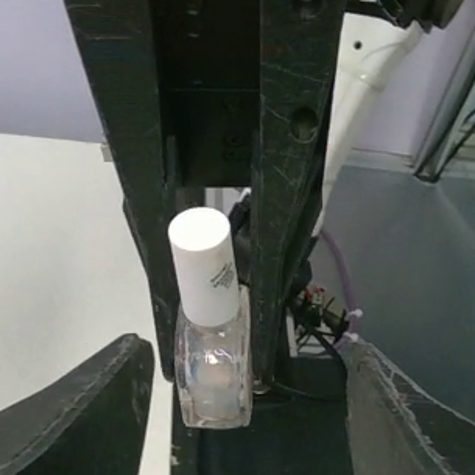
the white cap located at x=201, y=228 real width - 14 mm
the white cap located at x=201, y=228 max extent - 33 mm
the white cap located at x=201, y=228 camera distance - 167 mm
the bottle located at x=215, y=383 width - 19 mm
